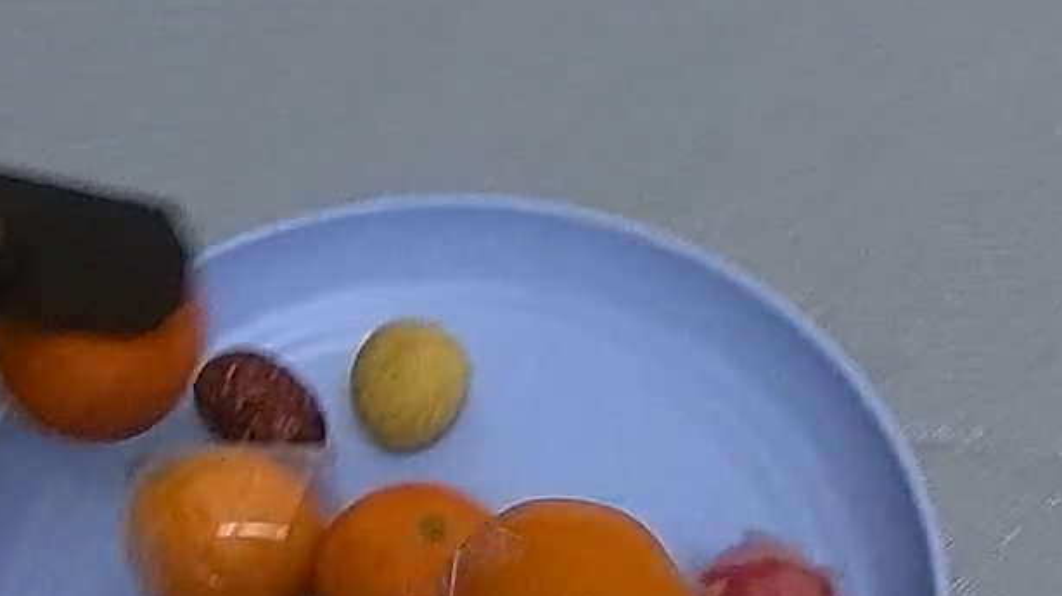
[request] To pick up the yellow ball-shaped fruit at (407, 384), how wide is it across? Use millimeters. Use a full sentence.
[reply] The width across the yellow ball-shaped fruit at (407, 384) works out to 26mm.
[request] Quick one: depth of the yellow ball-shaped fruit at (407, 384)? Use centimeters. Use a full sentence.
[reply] The z-distance from the camera to the yellow ball-shaped fruit at (407, 384) is 27.3cm.
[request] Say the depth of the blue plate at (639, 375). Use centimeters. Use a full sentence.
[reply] In this image, the depth of the blue plate at (639, 375) is roughly 28.5cm.
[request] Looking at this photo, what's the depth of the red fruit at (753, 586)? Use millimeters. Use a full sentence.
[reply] The camera is separated from the red fruit at (753, 586) by 226mm.
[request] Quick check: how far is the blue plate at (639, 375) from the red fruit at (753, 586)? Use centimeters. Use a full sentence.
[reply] As the crow flies, the blue plate at (639, 375) to the red fruit at (753, 586) is 7.2cm.
